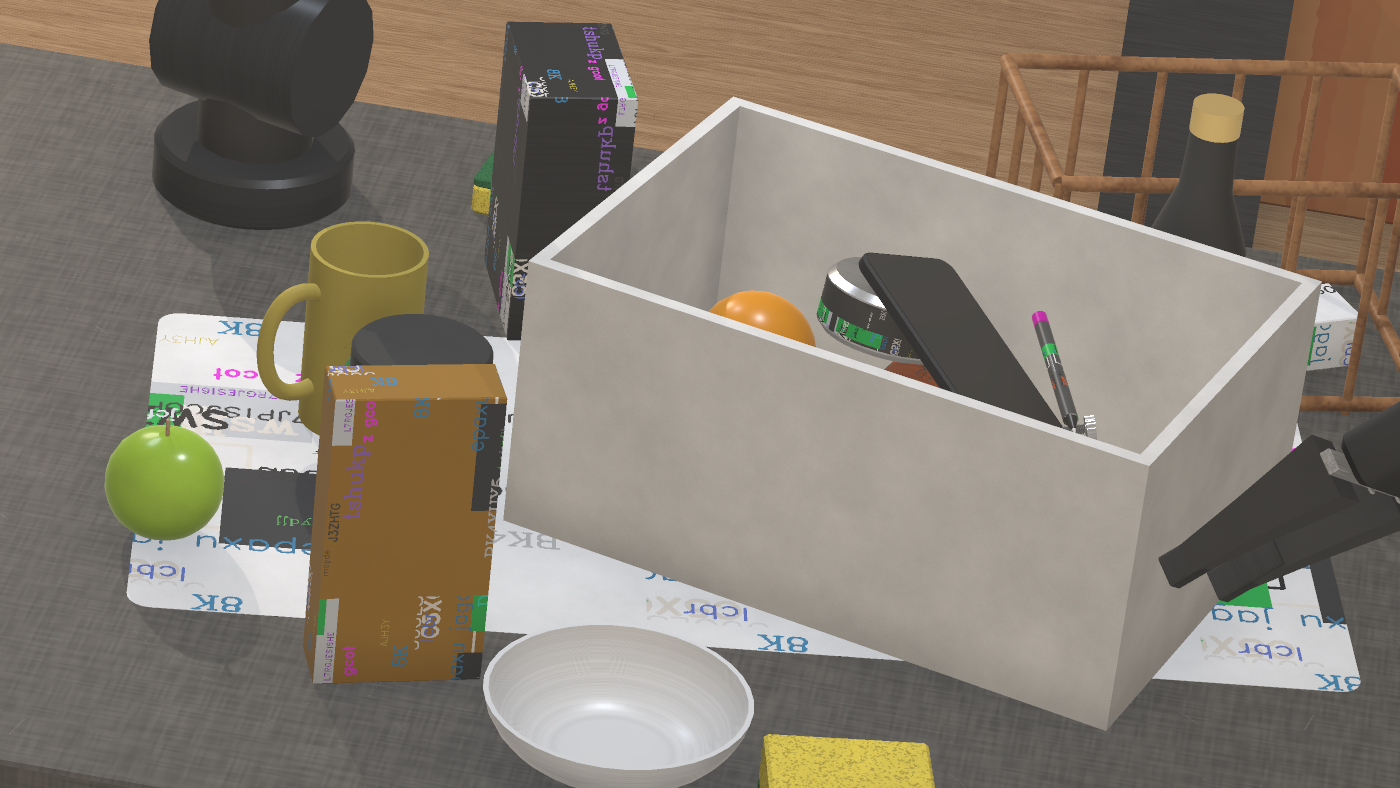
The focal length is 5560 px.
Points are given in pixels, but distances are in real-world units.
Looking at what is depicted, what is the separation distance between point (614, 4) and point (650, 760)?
2.48 m

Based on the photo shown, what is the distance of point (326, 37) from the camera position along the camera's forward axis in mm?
3444

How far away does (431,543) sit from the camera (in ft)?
9.84

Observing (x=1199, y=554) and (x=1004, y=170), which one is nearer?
(x=1199, y=554)

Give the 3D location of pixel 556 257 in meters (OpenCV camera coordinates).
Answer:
(-0.081, -0.077, 3.131)

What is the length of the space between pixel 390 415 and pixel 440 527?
78mm

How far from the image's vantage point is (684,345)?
3094 mm

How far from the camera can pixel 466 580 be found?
301.7cm

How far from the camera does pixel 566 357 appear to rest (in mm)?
3135

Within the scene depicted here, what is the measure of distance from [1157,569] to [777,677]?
0.22 m

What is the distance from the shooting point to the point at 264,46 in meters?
3.43

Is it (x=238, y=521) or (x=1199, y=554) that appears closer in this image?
(x=1199, y=554)

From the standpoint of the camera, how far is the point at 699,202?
3.31 metres

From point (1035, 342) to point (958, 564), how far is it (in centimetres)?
25.9

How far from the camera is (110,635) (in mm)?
3053

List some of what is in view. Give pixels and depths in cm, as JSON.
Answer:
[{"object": "pen", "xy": [1055, 370], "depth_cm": 315.7}, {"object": "bowl", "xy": [617, 705], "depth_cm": 303.2}]

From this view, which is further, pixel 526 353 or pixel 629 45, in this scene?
pixel 629 45

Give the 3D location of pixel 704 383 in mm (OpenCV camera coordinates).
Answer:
(3, -6, 3099)
